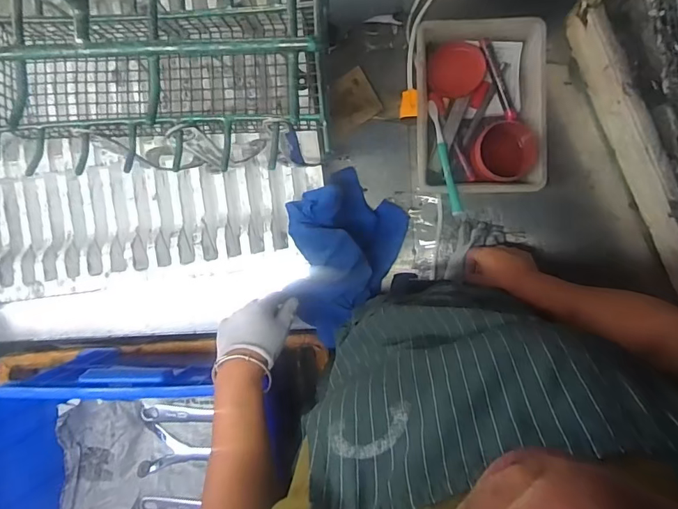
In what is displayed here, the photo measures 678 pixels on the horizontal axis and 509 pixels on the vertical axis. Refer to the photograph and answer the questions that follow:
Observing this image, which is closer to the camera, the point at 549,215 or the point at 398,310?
the point at 398,310

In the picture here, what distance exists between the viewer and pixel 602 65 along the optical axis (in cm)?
61.9

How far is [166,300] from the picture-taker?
0.699 meters

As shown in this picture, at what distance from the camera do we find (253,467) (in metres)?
0.488

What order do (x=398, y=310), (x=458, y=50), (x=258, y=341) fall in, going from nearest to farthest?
(x=398, y=310) < (x=258, y=341) < (x=458, y=50)

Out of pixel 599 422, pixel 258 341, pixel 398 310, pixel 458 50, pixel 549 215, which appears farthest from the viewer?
pixel 549 215

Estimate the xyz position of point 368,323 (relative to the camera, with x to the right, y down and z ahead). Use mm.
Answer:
(30, 69, 458)

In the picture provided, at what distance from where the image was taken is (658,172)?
0.605 meters

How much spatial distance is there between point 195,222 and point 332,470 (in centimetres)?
47.0

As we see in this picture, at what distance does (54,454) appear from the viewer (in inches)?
26.49

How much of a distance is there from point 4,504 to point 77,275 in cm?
30.4

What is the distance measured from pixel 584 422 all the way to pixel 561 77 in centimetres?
61.1

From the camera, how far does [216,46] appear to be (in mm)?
289

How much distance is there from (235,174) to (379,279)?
0.870 ft

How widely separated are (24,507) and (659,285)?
96.8 cm

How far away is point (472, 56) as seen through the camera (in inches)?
25.67

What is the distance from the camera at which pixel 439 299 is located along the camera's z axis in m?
0.456

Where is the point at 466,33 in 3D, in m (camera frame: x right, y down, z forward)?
(0.182, -0.315, 0.655)

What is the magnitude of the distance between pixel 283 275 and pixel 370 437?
0.368 meters

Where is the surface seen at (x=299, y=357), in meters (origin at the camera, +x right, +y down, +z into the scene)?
(-0.065, 0.168, 0.750)

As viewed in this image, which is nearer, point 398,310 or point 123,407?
point 398,310

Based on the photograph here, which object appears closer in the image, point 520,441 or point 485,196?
point 520,441

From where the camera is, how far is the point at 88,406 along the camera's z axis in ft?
2.105
